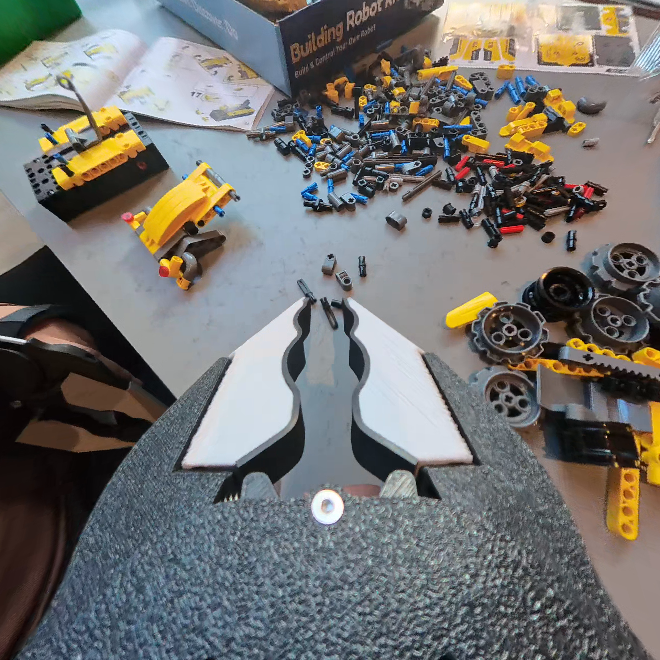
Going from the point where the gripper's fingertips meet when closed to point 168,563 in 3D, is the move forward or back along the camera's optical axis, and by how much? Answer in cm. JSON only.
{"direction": "back", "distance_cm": 10.8}

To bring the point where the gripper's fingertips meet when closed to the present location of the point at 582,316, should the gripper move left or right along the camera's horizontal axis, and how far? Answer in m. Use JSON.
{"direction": "right", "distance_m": 0.157}

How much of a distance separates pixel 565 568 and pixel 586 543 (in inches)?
5.64

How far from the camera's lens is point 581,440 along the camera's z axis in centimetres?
13.5

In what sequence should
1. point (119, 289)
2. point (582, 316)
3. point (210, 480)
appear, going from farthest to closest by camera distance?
point (119, 289) → point (582, 316) → point (210, 480)

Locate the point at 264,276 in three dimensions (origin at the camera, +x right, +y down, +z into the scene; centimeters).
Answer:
(-5.1, -4.1, 21.3)

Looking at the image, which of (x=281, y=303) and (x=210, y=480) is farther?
(x=281, y=303)

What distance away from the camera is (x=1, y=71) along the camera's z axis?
1.135 feet

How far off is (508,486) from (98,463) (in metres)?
0.353

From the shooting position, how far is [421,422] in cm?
7.3

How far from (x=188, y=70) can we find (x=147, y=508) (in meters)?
0.433

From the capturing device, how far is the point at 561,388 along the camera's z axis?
0.157 meters

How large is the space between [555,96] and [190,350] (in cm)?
38.1

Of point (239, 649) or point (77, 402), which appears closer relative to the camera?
point (239, 649)

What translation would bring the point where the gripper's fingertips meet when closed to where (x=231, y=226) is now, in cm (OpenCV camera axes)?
(-8.3, -7.4, 8.1)

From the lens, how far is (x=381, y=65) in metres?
0.295

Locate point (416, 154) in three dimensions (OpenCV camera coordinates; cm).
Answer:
(7.5, -15.2, 23.9)

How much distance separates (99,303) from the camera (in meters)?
0.215

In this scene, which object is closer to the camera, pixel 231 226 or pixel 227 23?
pixel 231 226

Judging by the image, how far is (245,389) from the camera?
0.269 feet

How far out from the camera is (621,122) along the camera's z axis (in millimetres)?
241

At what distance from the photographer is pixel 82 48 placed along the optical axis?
0.324m

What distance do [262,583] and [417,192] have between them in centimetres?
25.7

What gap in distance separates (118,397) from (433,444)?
0.266 metres

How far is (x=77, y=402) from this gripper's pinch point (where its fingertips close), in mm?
223

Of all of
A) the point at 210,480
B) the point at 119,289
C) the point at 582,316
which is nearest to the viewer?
the point at 210,480

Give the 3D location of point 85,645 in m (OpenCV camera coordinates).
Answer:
(-0.033, 0.042, 0.037)
